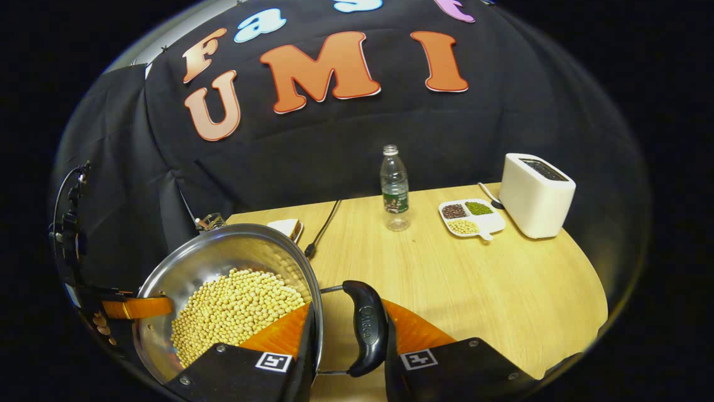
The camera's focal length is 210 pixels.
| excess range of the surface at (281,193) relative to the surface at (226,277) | 0.553 m |
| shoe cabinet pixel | shoe cabinet not visible |
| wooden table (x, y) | (475,285) |
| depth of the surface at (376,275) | 0.370 m |
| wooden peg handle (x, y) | no wooden peg handle in this image |
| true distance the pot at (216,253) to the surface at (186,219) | 0.800 m |
